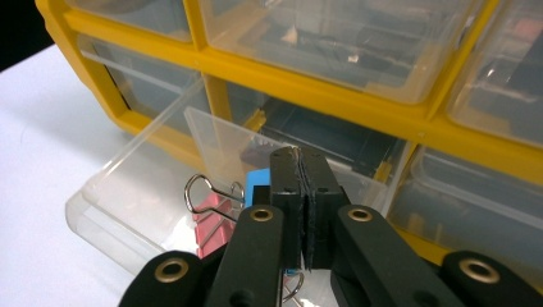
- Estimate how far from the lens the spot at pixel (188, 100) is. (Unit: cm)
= 16.2
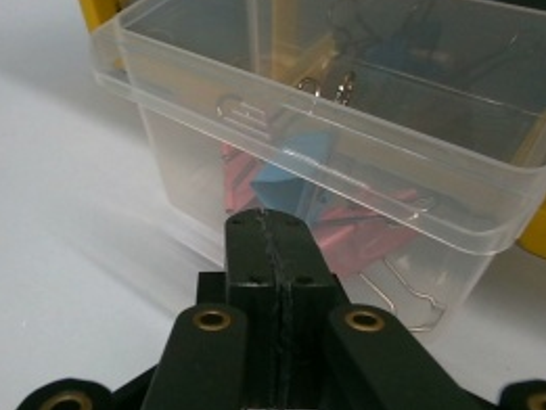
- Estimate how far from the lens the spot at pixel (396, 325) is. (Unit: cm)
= 7.4
